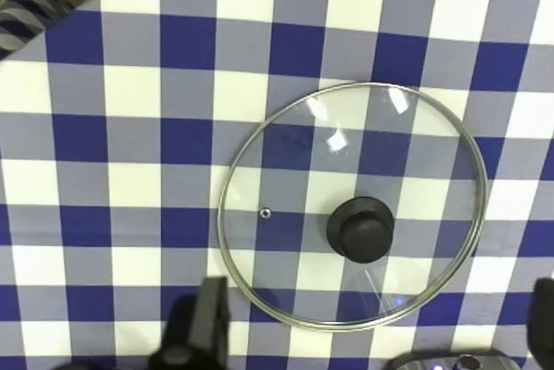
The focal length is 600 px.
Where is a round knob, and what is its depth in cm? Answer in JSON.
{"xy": [360, 224], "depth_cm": 50.7}
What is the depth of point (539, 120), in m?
0.535
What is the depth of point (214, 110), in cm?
50.4
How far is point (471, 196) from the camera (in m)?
0.559
